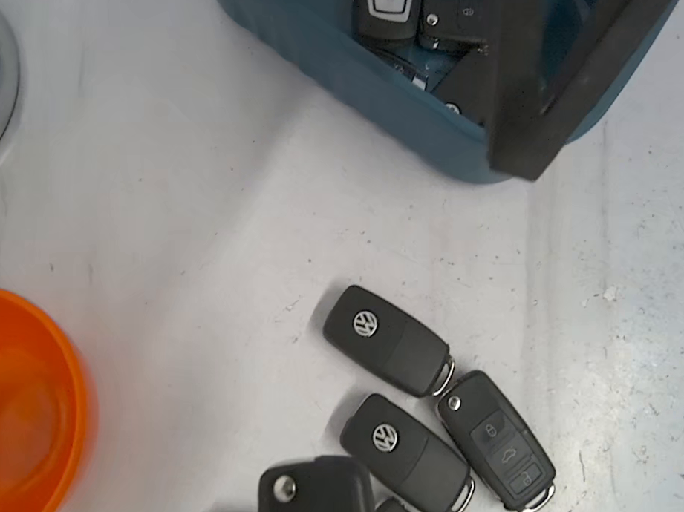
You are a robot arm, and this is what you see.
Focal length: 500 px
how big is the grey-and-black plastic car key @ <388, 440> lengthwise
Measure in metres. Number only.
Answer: 0.068
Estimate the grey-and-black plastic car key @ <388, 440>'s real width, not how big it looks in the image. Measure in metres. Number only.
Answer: 0.032
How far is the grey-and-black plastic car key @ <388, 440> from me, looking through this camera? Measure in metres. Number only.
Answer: 0.241
